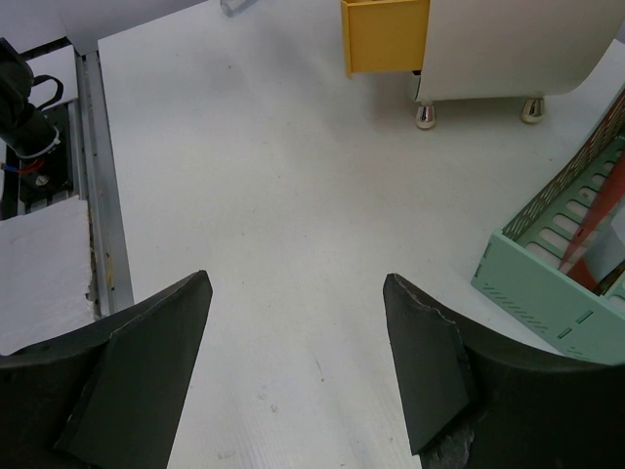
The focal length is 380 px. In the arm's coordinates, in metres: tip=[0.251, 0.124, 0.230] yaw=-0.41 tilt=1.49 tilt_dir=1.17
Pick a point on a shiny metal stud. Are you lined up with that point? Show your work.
Shiny metal stud: at (532, 112)
Going straight down, the gripper lands at: (335, 401)
Gap right in the picture ≈ 0.243 m
Gap up in the picture ≈ 0.306 m
Picture right, in the arm's axes = (cos(yaw), sin(yaw)) = (cos(-0.41), sin(-0.41)) = (0.917, -0.399)
Picture up, in the arm's axes = (-sin(yaw), cos(yaw)) = (0.399, 0.917)
Move = gap right × picture right + gap up × picture up = 0.243 × (0.917, -0.399) + 0.306 × (0.399, 0.917) = (0.345, 0.184) m
Target = tip + move = (0.251, 0.124) + (0.345, 0.184) = (0.596, 0.308) m
Length of the move = √(0.345² + 0.184²) = 0.391 m
Lined up (within 0.02 m)? 0.391 ≥ 0.02, so no
